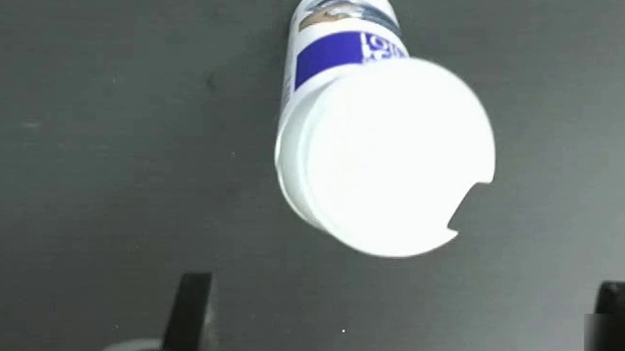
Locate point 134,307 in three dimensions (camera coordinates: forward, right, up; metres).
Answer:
(0.508, -0.132, -0.098)

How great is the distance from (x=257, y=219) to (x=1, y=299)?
206 millimetres

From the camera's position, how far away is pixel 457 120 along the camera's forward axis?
210mm

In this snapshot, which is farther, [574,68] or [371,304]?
[371,304]

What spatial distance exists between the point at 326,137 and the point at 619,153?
30.3cm

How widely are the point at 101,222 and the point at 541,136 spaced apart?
292mm

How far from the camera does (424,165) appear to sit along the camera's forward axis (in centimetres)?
20.9

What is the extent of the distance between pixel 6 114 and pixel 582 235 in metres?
0.383

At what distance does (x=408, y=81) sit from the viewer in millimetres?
210

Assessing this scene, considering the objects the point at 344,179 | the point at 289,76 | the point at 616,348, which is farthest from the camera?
the point at 289,76

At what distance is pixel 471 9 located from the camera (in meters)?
0.406

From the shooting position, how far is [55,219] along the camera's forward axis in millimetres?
473

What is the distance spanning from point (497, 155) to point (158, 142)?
8.42 inches

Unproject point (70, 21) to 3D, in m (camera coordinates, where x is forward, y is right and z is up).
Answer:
(0.409, -0.141, 0.090)

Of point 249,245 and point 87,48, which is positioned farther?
point 249,245

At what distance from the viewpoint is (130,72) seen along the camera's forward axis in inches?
16.68

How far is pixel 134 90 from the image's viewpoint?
0.429 metres

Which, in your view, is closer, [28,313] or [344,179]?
[344,179]

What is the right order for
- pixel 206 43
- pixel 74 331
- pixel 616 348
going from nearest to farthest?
pixel 616 348 < pixel 206 43 < pixel 74 331

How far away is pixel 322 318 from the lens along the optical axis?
512mm

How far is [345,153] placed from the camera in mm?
210

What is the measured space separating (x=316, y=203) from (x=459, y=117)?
4.9 centimetres

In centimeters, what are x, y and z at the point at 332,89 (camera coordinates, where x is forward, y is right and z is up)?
(21.4, 0.6, 2.6)
